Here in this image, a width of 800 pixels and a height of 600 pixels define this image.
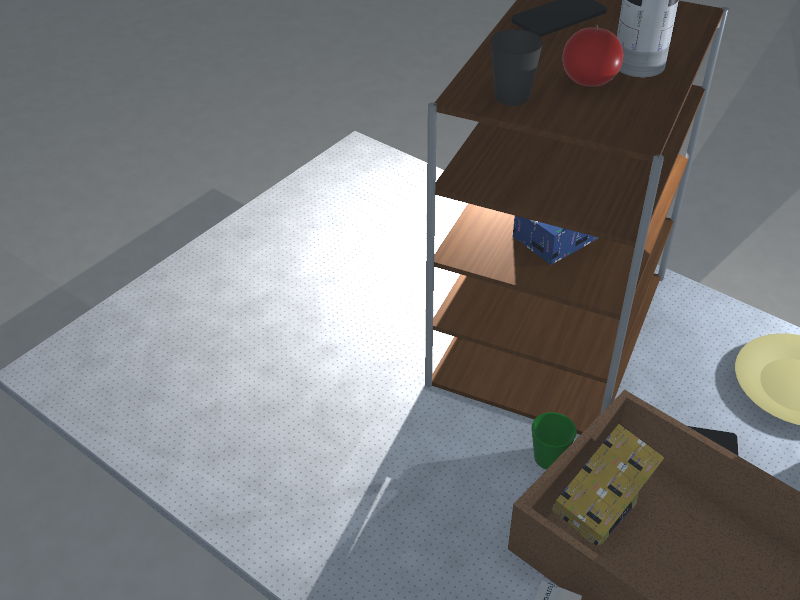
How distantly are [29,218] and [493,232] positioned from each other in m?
2.426

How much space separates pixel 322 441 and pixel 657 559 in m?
0.579

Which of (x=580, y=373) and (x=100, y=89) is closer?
(x=580, y=373)

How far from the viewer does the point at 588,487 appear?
1426 millimetres

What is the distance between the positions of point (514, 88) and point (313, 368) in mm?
697

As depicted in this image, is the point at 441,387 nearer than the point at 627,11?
No

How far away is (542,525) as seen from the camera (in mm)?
1360

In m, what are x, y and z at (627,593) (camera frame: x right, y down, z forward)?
(0.314, 0.405, 1.300)

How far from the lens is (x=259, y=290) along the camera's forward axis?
1.909 m

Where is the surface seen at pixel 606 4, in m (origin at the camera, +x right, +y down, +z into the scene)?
(0.336, -0.482, 1.536)

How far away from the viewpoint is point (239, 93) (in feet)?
13.376

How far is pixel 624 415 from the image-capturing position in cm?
156.1

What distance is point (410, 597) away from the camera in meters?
1.409

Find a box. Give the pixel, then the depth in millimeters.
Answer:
(607, 484), 1430 millimeters

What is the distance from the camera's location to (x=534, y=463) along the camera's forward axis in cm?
158.6

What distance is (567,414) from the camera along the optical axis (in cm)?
165.0

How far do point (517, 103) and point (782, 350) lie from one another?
797mm

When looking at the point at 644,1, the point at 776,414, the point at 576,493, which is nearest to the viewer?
the point at 644,1
